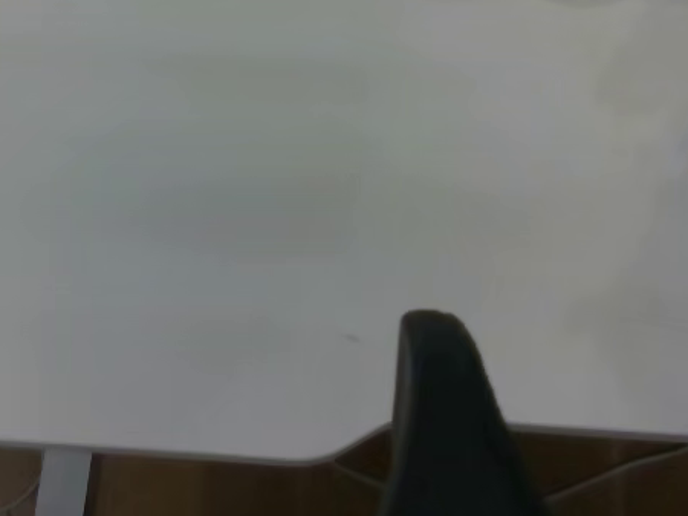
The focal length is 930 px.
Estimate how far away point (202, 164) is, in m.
0.507
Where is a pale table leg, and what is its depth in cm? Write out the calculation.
Location: (61, 493)
Endpoints: (40, 482), (86, 488)
Span in pixels = sqrt((86 - 40)^2 + (488 - 482)^2) = 46 px
Real span ≈ 5.9 cm
Distance = focal length * real span / span in pixels = 930 * 5.9 / 46 = 119.3 cm
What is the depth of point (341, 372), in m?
0.456
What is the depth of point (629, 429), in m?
0.444
